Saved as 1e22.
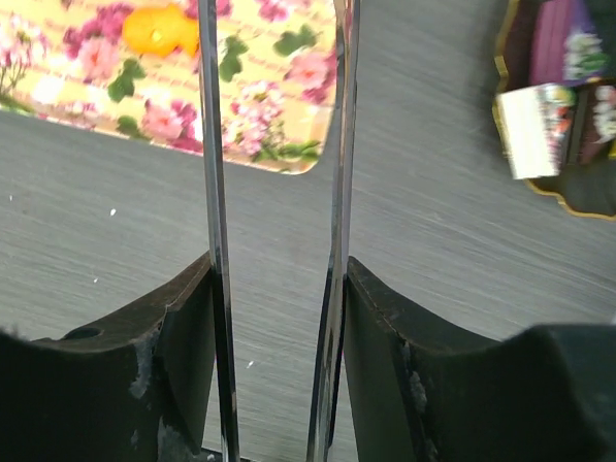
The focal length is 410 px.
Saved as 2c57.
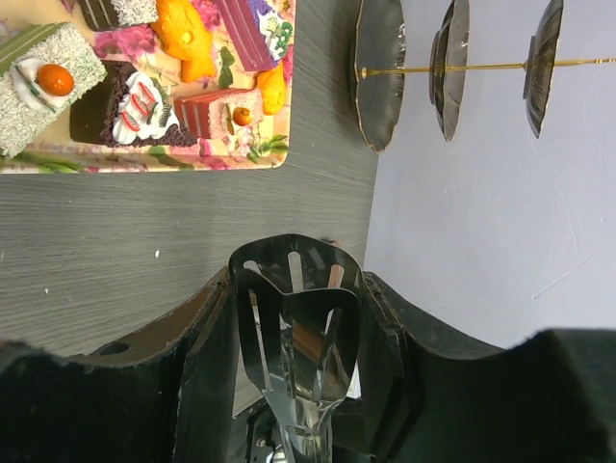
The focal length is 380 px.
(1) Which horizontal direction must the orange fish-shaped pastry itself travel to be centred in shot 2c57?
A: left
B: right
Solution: B
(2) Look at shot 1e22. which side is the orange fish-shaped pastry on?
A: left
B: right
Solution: A
